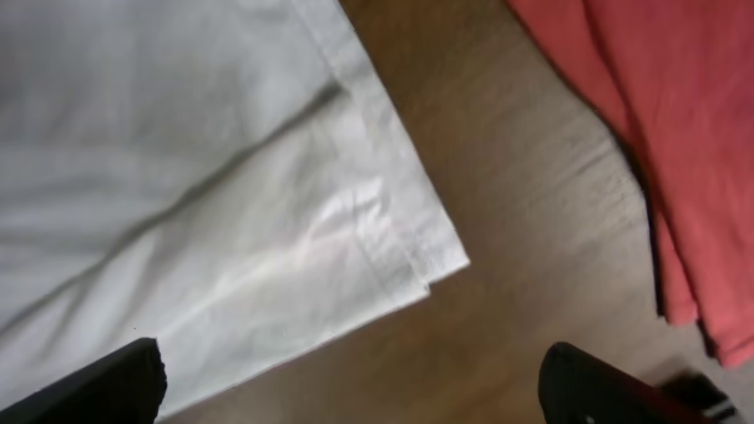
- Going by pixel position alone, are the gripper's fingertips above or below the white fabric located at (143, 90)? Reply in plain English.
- The gripper's fingertips appear below the white fabric located at (143, 90) in the photo.
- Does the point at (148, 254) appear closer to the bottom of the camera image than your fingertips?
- No.
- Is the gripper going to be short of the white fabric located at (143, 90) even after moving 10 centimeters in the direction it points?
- yes
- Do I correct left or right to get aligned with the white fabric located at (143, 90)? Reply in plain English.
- The answer is left.
